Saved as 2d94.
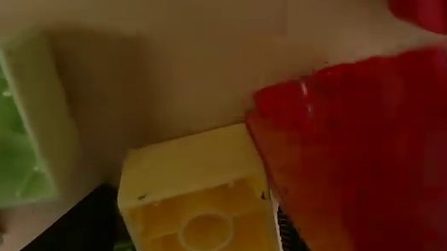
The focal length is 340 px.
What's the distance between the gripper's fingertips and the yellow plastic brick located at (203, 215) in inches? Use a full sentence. Measured at the fingertips, my distance to the yellow plastic brick located at (203, 215) is 0.6 inches.
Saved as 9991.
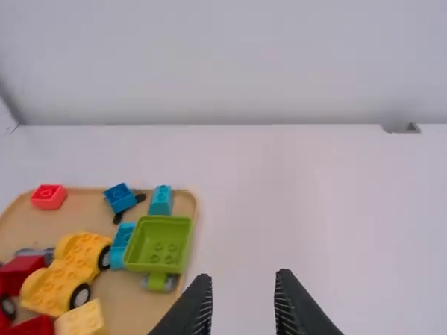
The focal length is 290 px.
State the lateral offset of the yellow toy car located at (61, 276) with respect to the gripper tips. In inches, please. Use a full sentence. The TCP must translate sideways to align with the yellow toy car located at (61, 276), by 7.5 inches to the left.
